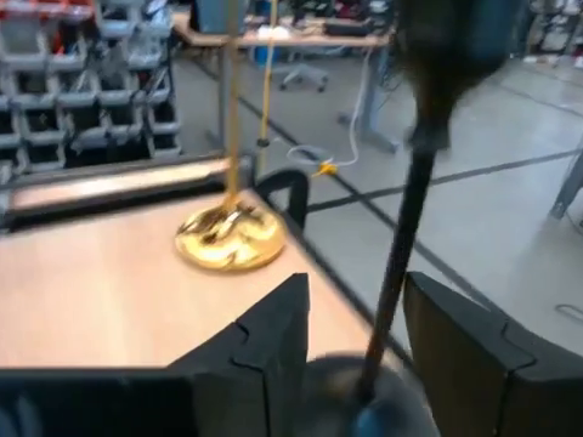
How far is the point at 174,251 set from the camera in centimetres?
24.1

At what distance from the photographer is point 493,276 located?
5.895ft

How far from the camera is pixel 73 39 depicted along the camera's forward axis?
174.6cm

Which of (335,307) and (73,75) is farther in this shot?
(73,75)

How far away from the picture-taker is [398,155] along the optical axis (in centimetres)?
282.3

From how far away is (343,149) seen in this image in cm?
283.3

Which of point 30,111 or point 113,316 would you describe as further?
point 30,111

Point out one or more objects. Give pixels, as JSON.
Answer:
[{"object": "black stem", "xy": [405, 219]}]

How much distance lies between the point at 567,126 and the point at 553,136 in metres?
0.463

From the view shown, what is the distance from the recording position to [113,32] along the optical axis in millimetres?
1771

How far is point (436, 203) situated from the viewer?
2315 mm

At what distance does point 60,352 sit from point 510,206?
103.12 inches

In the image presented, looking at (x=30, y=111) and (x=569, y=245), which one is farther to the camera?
(x=569, y=245)

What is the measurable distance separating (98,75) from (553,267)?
7.795ft

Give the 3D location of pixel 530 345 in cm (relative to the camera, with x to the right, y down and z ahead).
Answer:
(4.0, 2.1, 6.2)

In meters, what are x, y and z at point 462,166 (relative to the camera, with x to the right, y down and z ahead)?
(1.234, -0.373, 2.751)

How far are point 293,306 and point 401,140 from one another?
10.296 feet

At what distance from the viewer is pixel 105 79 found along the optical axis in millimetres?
1873
